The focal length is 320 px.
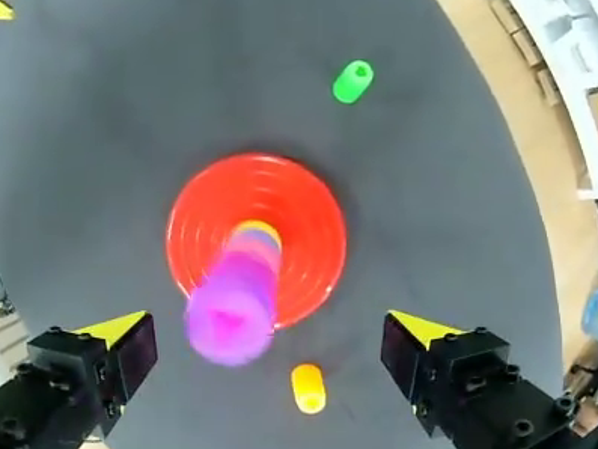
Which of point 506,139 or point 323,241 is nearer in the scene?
point 323,241

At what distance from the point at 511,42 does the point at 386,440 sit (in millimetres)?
1580

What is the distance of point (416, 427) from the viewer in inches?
13.54

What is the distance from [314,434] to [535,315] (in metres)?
0.339

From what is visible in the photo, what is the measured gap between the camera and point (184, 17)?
0.916 ft

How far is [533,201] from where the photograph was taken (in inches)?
13.08

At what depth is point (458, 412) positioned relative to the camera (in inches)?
2.36

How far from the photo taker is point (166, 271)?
30.1cm

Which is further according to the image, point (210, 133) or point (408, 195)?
point (408, 195)

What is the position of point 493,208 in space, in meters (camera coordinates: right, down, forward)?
(0.230, -0.015, 0.327)

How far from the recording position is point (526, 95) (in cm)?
107.7

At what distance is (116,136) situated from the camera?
0.285 metres

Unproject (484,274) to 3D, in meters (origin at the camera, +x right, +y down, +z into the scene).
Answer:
(0.222, 0.063, 0.333)

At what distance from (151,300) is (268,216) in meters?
0.155

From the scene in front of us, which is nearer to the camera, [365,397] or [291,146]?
[291,146]

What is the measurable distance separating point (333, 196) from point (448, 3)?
52.18 inches

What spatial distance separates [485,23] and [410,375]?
156.8cm

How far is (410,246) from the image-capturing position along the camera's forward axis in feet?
1.055

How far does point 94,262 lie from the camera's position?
0.293m

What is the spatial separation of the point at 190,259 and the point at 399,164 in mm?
226

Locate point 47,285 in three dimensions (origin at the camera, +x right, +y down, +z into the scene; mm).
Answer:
(-298, 79, 289)
